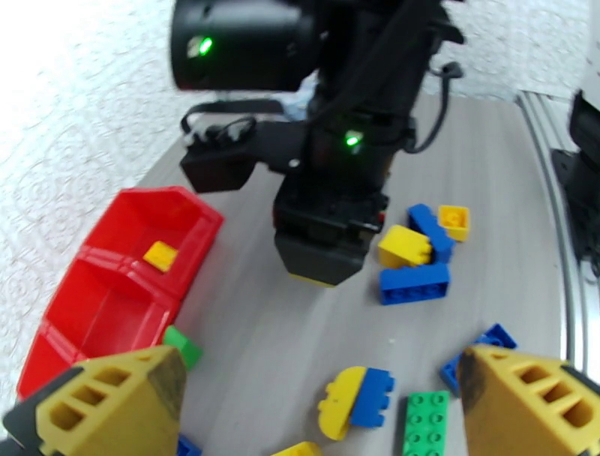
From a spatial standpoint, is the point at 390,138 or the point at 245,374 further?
the point at 245,374

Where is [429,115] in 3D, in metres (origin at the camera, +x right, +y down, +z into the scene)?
(0.191, -0.171, 0.478)

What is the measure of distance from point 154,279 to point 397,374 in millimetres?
254

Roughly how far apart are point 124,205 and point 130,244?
0.195ft

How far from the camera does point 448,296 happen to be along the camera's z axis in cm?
27.2

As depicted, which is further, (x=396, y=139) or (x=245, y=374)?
(x=245, y=374)

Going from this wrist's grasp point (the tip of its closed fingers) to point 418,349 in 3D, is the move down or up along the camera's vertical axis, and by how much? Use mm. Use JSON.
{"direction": "down", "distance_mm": 66}

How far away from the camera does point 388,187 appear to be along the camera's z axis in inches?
15.20

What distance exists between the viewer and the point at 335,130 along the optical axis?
0.508 feet

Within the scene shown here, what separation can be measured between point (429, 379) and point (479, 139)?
0.350 metres

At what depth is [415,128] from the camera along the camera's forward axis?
16.7 centimetres

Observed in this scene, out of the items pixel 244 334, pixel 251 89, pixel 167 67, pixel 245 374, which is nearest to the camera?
pixel 251 89

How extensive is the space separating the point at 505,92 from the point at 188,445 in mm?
754

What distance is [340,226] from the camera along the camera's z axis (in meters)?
0.171

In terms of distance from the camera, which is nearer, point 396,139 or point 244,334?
point 396,139

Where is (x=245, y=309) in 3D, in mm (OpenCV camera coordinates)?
(-72, 95, 314)

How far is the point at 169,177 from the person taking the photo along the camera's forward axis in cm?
53.6

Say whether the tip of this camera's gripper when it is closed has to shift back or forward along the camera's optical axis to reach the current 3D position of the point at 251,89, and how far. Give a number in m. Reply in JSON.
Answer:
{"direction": "forward", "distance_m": 0.033}

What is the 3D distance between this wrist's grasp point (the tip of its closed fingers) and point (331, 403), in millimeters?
145

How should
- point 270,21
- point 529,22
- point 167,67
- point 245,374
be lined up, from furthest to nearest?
point 167,67 > point 529,22 > point 245,374 > point 270,21

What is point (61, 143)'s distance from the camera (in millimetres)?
398

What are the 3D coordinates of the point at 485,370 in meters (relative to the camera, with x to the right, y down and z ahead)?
(0.051, 0.045, 0.074)

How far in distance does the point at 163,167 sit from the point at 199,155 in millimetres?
437

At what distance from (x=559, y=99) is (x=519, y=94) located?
0.332 feet

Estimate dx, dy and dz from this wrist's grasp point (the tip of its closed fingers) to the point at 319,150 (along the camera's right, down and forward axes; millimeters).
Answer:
(0, -86, 80)

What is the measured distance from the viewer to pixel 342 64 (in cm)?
13.1

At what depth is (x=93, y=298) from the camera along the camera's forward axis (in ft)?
1.116
